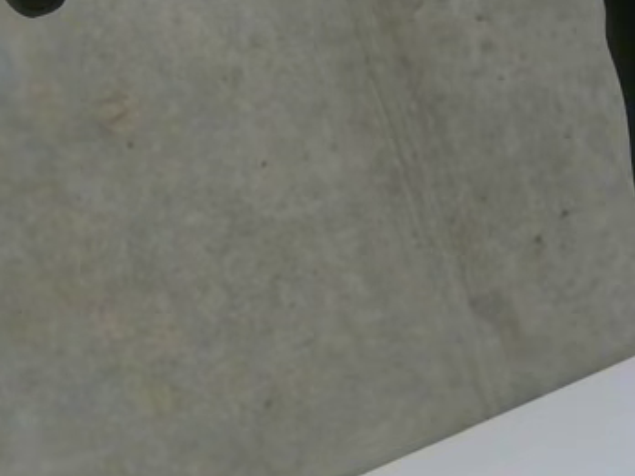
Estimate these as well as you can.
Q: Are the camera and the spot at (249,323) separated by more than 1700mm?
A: no
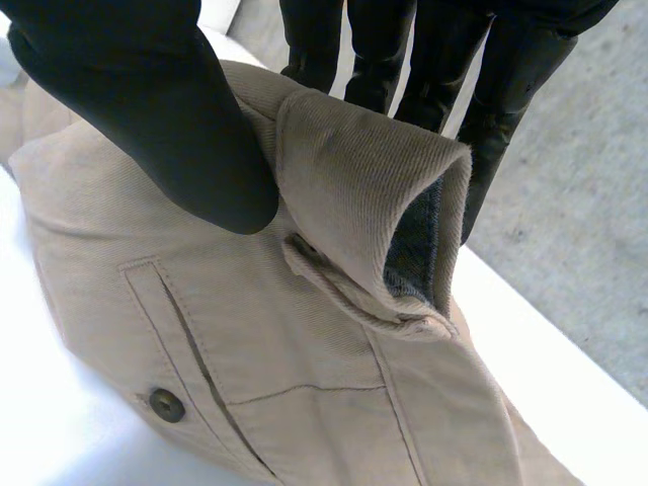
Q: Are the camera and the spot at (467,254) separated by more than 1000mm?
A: no
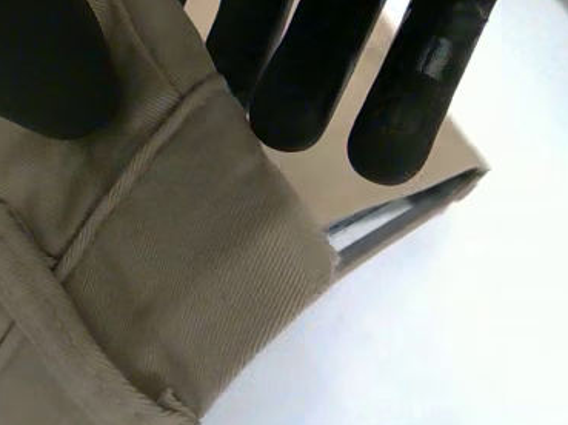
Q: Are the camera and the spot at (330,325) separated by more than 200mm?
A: yes
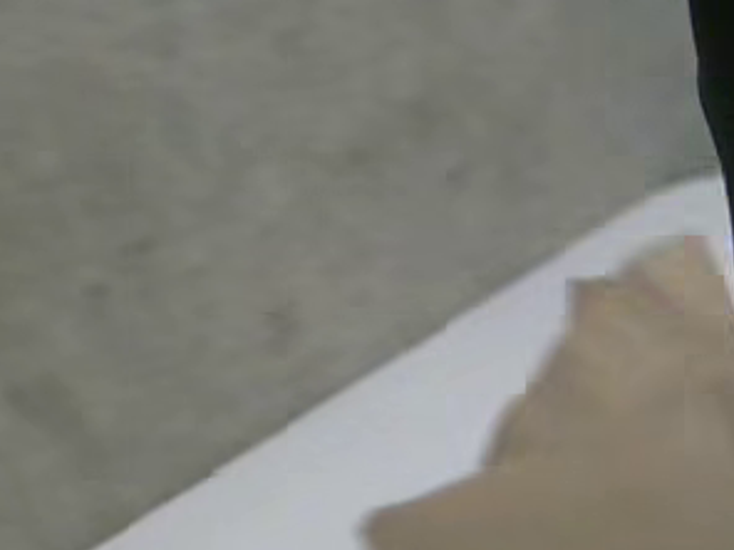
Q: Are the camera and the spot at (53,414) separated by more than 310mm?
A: yes
